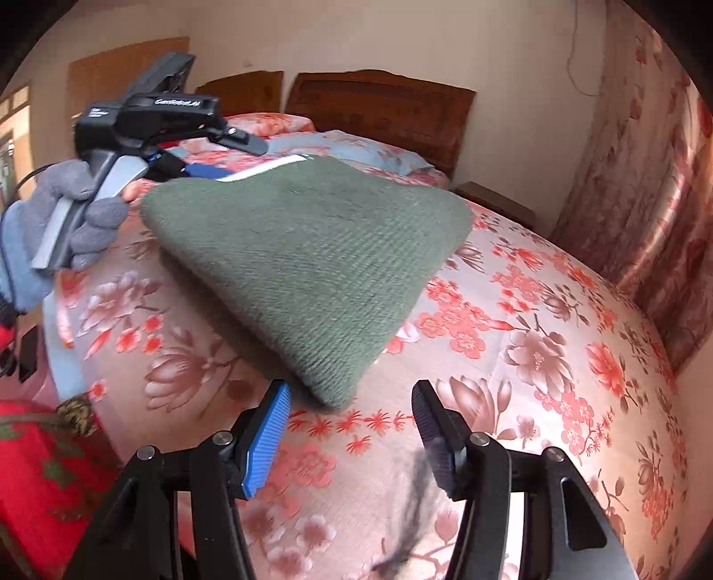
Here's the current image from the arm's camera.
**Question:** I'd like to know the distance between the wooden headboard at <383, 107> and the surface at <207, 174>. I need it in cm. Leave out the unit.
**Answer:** 177.4

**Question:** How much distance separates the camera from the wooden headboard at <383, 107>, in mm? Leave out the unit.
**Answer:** 1467

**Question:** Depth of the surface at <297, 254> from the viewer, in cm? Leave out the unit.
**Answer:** 14.2

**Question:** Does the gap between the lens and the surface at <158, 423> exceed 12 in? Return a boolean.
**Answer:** False

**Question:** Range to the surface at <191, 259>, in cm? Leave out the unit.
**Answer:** 14.5

